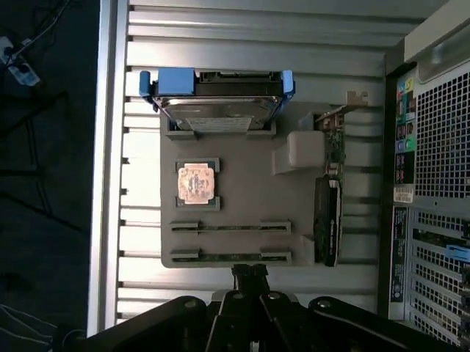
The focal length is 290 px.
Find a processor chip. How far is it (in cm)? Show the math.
Location: (196, 182)
Opposite edges: (196, 163), (196, 204)
Span in the image = 204 - 163 = 41 px
True span: about 4.9 cm
Distance from the camera = focal length * true span / span in the image = 290 * 4.9 / 41 = 34.7 cm
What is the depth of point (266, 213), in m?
0.363
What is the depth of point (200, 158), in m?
0.353
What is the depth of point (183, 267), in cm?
36.4
